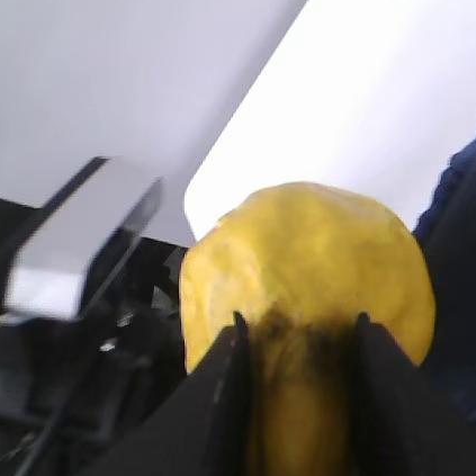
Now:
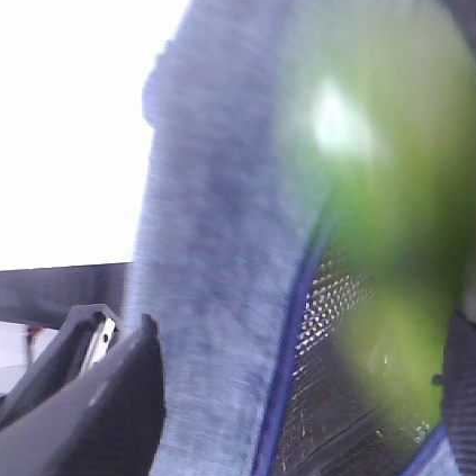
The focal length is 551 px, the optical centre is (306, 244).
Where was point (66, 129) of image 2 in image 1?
[117, 96]
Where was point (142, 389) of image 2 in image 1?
on the gripper
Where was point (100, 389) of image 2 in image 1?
on the gripper
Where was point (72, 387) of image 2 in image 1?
on the gripper
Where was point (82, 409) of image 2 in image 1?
on the gripper
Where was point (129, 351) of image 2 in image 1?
on the gripper
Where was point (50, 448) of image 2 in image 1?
on the gripper
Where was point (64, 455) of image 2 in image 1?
on the gripper
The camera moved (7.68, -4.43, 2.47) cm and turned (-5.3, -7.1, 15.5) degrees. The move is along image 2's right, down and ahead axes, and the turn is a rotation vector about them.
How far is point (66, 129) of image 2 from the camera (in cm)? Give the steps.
Same point in image 1: (117, 96)
Lens distortion: small
With the camera's turn undone = (117, 96) rotated by (5.3, 7.1, -15.5) degrees = (148, 94)
Parallax in x = 148 - 66 = 82 px
Pixels from centre = 148 - 306 = -158 px
Depth = (focal length · move right - pixels from centre · move ahead) / parallax = (551 · 7.68 - (-158) · 2.47) / 82 = (4231.68 - (-390.26)) / 82 = 4621.94 / 82 = 56.4 cm
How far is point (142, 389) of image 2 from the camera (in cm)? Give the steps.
Same point in image 1: it moves with the camera, so can't triangulate
Depth by eye ≈ 10.5 cm
